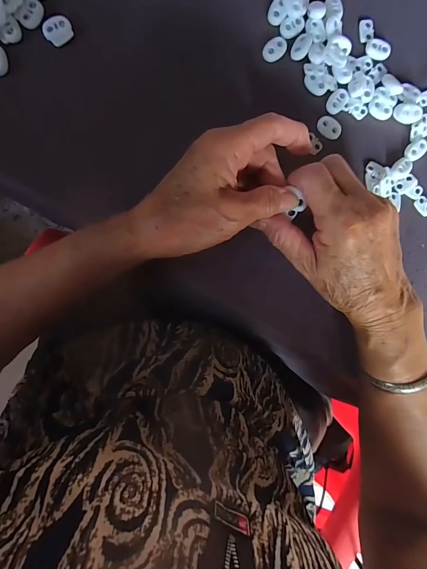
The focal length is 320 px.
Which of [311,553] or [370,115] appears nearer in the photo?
[311,553]

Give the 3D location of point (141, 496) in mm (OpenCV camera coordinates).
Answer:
(-40, 116, 174)

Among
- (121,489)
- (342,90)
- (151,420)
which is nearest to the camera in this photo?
(121,489)

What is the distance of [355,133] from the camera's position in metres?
0.288

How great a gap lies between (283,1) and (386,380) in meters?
0.324

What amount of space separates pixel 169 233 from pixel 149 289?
12.8 cm

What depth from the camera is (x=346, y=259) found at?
220 millimetres

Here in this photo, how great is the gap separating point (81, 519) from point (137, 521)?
2.7 cm

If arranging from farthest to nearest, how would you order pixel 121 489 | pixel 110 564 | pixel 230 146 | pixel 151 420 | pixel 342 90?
pixel 342 90 → pixel 151 420 → pixel 230 146 → pixel 121 489 → pixel 110 564

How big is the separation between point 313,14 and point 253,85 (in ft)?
0.247

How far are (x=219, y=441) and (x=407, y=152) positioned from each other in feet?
0.986

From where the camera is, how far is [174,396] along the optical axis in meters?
0.260

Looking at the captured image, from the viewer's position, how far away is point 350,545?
33.2 centimetres

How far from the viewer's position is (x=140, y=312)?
1.066ft

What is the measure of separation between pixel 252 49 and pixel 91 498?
0.344 metres

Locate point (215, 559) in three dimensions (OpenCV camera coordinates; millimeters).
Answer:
(1, 143, 165)

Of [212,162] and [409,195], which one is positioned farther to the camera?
[409,195]

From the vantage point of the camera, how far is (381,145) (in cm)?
29.3

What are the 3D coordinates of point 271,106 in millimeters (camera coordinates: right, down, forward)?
(51, -158, 282)

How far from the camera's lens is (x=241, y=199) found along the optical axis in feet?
0.673

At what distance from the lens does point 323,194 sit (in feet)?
0.699

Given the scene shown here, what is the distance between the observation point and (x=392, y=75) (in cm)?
28.4

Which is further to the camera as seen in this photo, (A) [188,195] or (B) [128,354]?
(B) [128,354]
